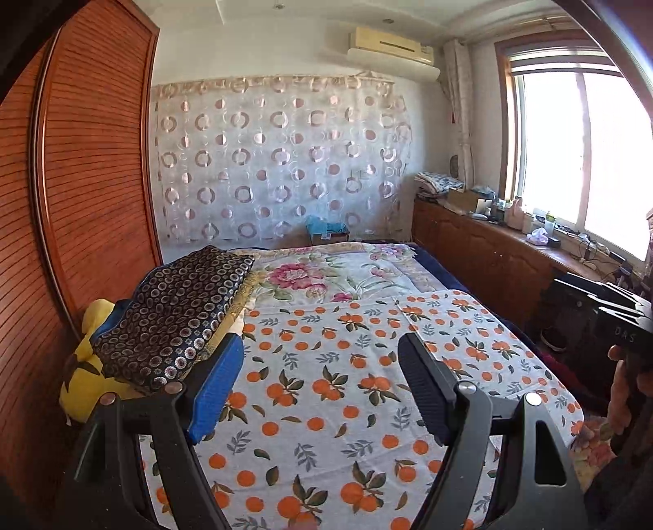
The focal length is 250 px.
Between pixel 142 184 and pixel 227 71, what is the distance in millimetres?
1299

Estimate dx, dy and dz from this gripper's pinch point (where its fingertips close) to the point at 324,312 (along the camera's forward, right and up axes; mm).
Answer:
(347, 10, -40)

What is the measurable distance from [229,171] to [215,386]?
2.07 metres

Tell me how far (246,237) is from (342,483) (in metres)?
2.09

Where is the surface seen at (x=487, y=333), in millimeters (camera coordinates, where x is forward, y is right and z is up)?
(397, 323, -116)

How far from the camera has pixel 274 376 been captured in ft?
1.06

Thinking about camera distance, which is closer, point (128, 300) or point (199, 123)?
point (128, 300)

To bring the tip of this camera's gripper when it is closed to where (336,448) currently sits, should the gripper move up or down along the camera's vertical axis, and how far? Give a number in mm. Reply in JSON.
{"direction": "down", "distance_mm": 156}

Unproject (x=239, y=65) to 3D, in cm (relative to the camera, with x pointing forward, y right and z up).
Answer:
(142.6, -64.0, 167.1)

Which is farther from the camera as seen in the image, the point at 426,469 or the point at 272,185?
the point at 272,185

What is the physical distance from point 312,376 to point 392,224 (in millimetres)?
2108

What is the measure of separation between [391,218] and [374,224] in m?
0.17

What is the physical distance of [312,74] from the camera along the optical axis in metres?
1.57

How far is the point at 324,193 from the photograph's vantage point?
206.9 cm

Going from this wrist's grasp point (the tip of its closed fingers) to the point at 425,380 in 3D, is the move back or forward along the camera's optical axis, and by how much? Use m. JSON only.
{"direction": "back", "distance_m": 0.049}

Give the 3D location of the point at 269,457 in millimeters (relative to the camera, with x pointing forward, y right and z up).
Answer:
(213, -54, -198)

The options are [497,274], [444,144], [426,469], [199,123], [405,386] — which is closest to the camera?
[426,469]

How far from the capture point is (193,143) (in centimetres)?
165.5

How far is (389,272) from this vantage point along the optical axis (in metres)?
1.28

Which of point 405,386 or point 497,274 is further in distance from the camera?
point 497,274

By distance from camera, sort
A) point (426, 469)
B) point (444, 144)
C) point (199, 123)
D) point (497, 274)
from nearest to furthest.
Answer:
point (426, 469), point (497, 274), point (199, 123), point (444, 144)

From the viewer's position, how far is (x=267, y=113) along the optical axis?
5.491 feet

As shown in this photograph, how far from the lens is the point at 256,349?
14.81 inches

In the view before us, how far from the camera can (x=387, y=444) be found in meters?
0.23

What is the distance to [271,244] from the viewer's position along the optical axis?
2168 mm

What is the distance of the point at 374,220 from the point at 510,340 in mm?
1926

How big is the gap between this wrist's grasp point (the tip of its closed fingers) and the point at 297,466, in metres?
0.18
